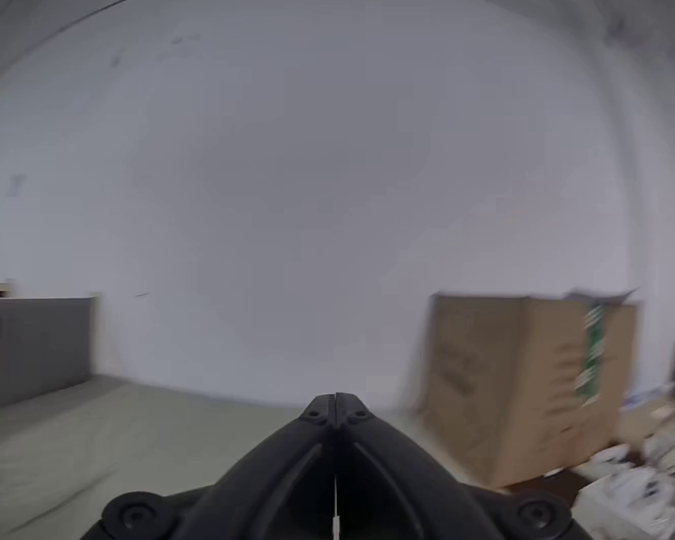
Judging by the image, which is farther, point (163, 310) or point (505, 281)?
point (505, 281)

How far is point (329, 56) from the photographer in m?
1.286

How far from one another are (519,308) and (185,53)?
2003 mm

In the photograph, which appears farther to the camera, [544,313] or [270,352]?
[270,352]

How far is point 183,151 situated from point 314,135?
626mm

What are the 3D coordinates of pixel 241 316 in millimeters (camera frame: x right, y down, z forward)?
(-385, 186, 1105)

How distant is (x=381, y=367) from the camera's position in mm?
1136

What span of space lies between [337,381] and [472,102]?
1598 millimetres

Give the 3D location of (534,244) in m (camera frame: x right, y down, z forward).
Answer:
(1.023, -0.141, 1.276)

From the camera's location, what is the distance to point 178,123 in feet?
3.860

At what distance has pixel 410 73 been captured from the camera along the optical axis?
4.309 ft

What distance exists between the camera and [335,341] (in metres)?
1.130

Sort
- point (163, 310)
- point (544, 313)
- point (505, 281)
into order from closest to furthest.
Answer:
point (544, 313) → point (163, 310) → point (505, 281)

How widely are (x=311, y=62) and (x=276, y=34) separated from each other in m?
0.336

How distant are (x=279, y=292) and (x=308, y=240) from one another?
0.788ft

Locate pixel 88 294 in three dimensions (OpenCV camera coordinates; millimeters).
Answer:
(-1192, 107, 1036)

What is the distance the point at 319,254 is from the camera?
116.4 cm

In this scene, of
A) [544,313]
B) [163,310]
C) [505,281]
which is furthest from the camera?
[505,281]

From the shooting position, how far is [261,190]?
46.15 inches

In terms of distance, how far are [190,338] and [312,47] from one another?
5.239 ft

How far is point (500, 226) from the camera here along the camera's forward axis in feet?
4.138

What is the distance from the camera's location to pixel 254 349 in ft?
3.588
